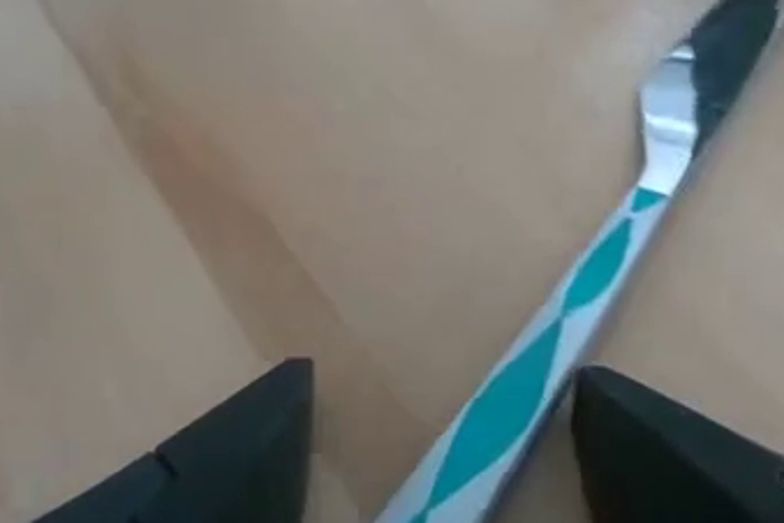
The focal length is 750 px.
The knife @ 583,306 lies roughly 22 mm from the fingertips.
